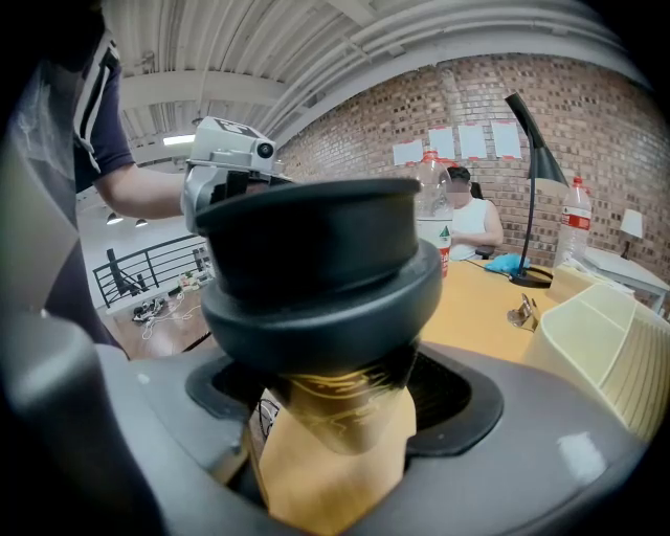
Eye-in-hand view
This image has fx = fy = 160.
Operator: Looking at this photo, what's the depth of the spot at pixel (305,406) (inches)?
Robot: 2.6 in
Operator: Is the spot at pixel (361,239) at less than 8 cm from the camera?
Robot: yes
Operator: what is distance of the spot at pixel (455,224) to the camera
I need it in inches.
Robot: 36.3 in
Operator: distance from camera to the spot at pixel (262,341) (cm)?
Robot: 4.5 cm
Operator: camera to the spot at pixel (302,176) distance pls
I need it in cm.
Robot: 248.7 cm
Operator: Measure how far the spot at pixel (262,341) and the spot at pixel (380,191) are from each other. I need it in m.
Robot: 0.061 m
